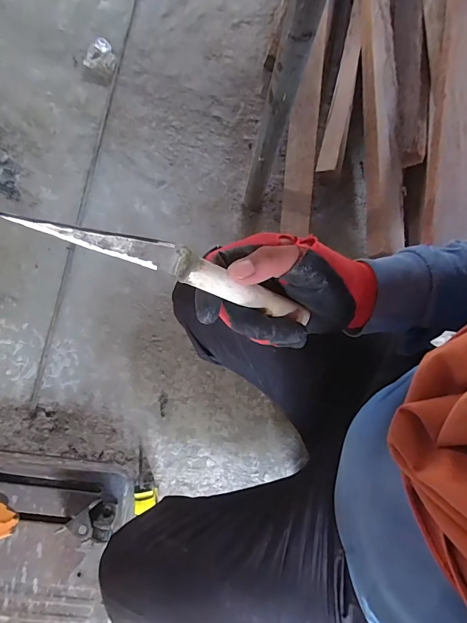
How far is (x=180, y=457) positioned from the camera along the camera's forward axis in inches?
29.20

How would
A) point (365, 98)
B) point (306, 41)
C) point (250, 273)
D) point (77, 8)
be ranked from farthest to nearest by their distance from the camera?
point (77, 8) → point (365, 98) → point (306, 41) → point (250, 273)

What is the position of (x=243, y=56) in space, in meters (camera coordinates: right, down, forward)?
(0.021, -0.698, 1.057)

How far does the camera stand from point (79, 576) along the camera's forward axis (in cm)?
58.7

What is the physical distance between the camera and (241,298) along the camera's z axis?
0.279 metres

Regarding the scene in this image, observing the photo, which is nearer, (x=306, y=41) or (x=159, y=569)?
(x=159, y=569)

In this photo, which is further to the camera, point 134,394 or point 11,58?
point 11,58

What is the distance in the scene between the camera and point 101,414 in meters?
0.737

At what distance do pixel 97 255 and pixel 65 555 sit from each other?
60.8 cm

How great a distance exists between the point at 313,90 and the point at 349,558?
0.963 metres

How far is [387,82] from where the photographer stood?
0.933 m

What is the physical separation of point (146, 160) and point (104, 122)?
6.26 inches

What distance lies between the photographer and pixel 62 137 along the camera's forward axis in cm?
91.5

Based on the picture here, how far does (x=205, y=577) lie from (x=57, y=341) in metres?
0.565

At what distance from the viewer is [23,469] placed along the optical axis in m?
0.628

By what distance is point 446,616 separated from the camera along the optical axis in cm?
22.4

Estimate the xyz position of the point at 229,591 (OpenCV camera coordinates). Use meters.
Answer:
(-0.006, 0.318, 0.400)

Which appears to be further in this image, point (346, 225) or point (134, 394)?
point (346, 225)

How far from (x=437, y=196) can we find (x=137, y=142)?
0.696 metres

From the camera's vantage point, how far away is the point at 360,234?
93.4 cm

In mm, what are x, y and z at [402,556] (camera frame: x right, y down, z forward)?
(124, 183, 274)

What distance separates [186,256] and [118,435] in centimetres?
60.1

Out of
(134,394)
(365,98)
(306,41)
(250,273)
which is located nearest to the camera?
(250,273)
